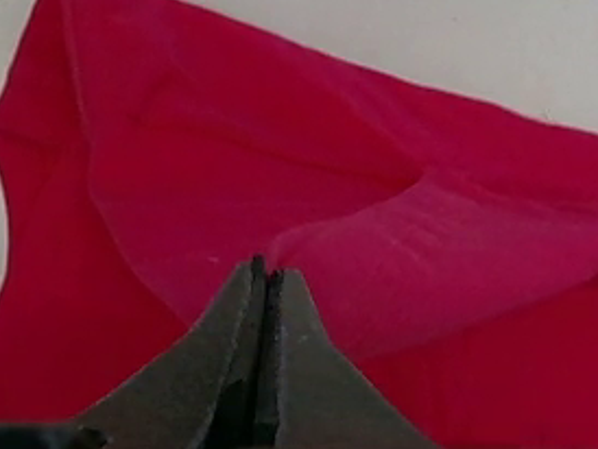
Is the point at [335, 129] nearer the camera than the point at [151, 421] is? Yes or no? No.
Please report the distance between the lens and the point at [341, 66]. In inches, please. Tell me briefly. I'd estimate 14.4 inches.
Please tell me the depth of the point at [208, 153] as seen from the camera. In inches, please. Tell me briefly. Around 13.4 inches.
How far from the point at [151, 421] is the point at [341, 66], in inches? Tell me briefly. That's roughly 11.8 inches.
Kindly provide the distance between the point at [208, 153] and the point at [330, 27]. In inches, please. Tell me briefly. Estimated: 3.1 inches.
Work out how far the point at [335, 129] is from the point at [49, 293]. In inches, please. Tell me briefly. Somewhere around 5.2 inches.
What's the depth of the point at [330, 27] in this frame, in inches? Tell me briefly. Maybe 14.4 inches.
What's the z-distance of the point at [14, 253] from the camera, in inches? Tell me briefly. The depth is 12.6 inches.
